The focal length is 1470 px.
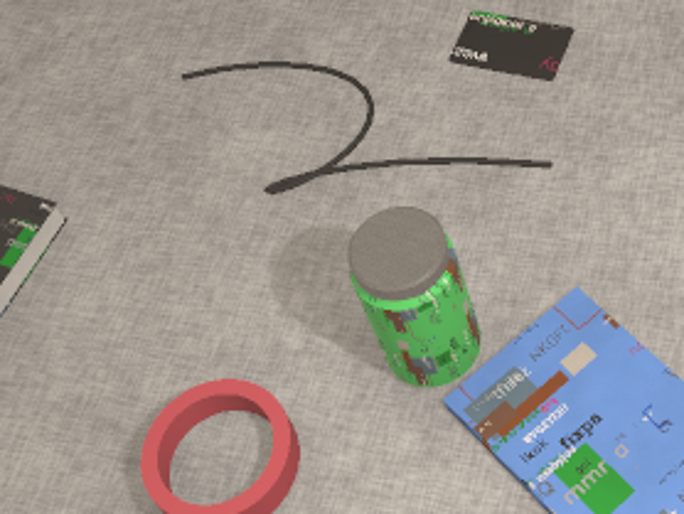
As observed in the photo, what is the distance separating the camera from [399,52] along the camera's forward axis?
1.134 meters

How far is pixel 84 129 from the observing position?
3.826ft

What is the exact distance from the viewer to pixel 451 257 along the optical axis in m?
0.892

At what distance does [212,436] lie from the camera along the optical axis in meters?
0.992

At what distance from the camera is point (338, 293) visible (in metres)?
1.028
